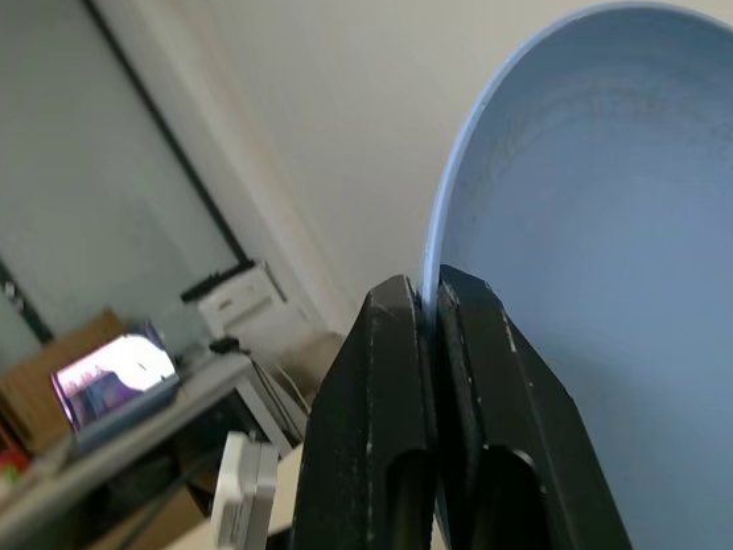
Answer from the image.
Prompt: Compared with the surface at [522, 386], is the surface at [712, 179] closer to the camera? True or false?
Response: False.

Prompt: What depth would a depth sensor at the camera report for the surface at [592, 243] in mm?
Response: 132 mm or so.

Prompt: Tell me the distance from the viewpoint to the surface at [668, 159]. [mm]
Response: About 150 mm.

Prompt: What is the distance between the camera and the surface at [377, 290] in mm?
Response: Approximately 83 mm.

Prompt: From the camera, how far is the surface at [403, 288] in mm?
Response: 84 mm from the camera.

Prompt: Range to the surface at [667, 234] in mm?
Response: About 146 mm from the camera.

Prompt: distance the surface at [712, 179] and the surface at [592, 243]
[mm]
Response: 60 mm

Prompt: Say how far the surface at [667, 234] is from the surface at [668, 159]. [mm]
Response: About 23 mm.

